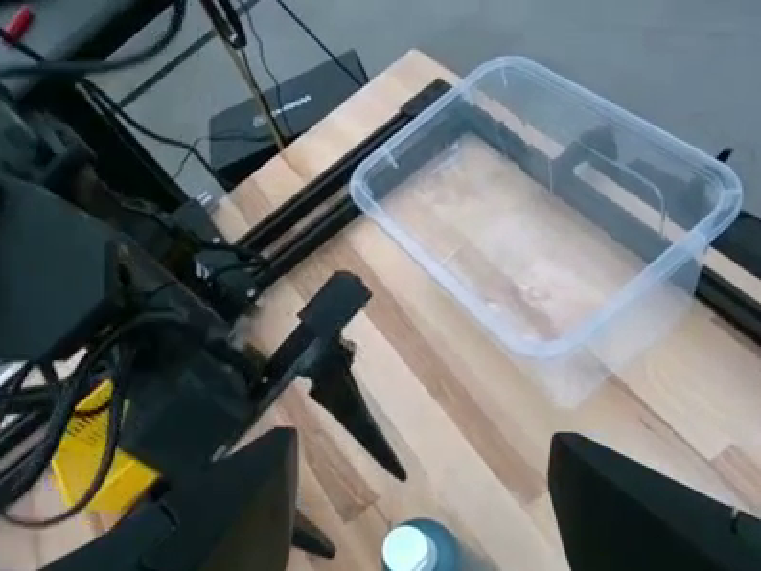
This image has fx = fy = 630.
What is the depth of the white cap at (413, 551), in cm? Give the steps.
Actual size ≈ 3.1 cm
Opposite edges: (383, 544), (435, 557)
Apparent size = √((435 - 383)² + (557 - 544)²) = 54 px
Depth = focal length · actual size / apparent size = 630 · 3.1 / 54 = 36.2 cm
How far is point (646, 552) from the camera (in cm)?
7.5
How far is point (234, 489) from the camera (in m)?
0.080
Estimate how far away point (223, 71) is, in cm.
251.0
